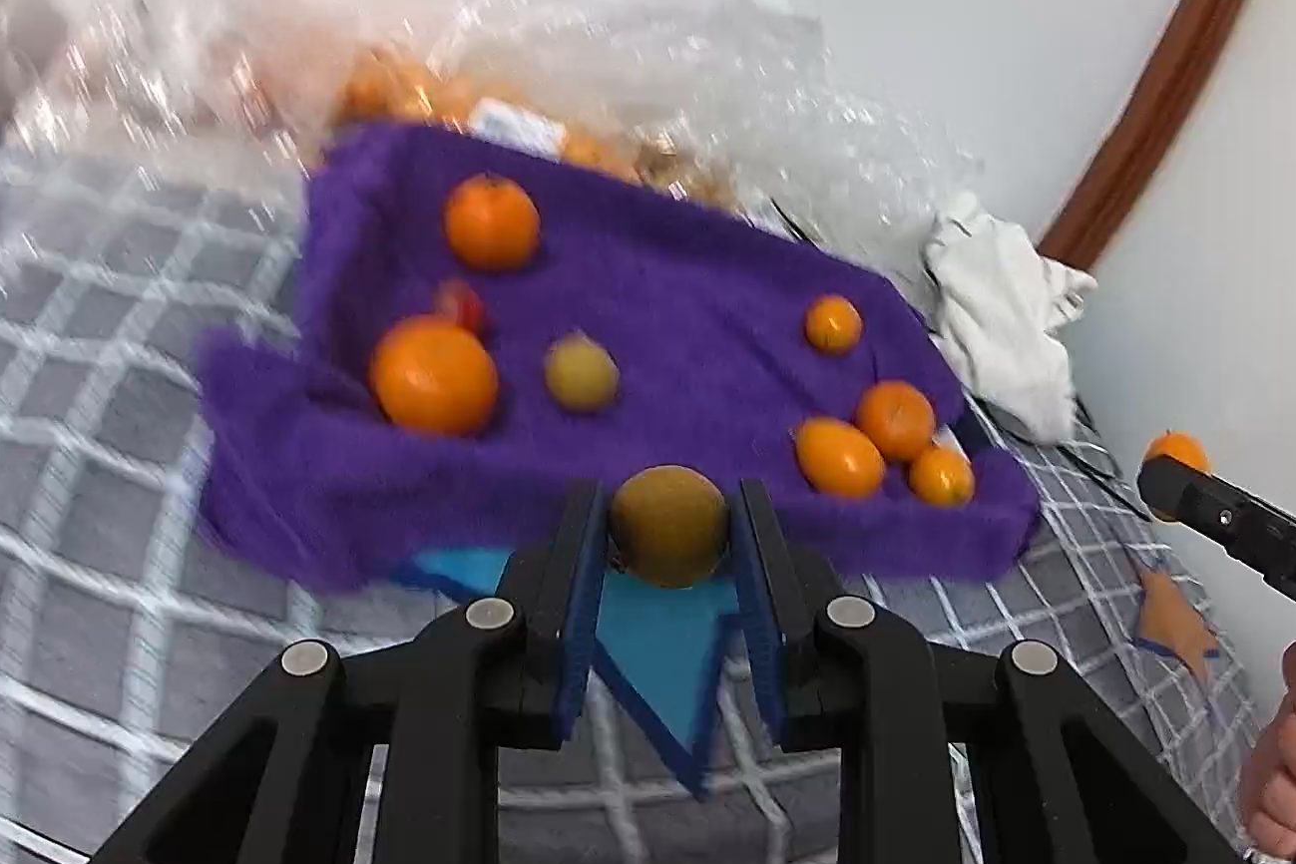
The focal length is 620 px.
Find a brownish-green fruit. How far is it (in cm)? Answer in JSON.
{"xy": [669, 524], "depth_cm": 11.3}
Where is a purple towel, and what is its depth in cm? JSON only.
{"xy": [677, 337], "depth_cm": 30.0}
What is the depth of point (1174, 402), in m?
0.496
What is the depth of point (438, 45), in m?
0.337
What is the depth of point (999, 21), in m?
0.469
